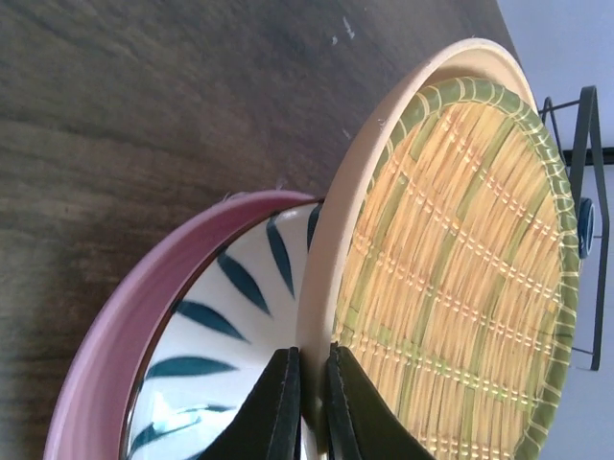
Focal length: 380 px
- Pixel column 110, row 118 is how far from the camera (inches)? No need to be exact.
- About 6 inches.
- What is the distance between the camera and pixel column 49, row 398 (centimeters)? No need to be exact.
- Looks like 13 centimeters.
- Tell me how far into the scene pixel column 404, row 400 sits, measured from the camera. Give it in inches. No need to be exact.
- 6 inches from the camera.
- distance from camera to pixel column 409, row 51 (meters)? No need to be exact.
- Estimated at 0.32 meters.
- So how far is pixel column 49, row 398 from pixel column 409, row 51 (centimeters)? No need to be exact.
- I get 33 centimeters.
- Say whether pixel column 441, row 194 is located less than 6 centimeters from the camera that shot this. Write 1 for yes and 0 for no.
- 0
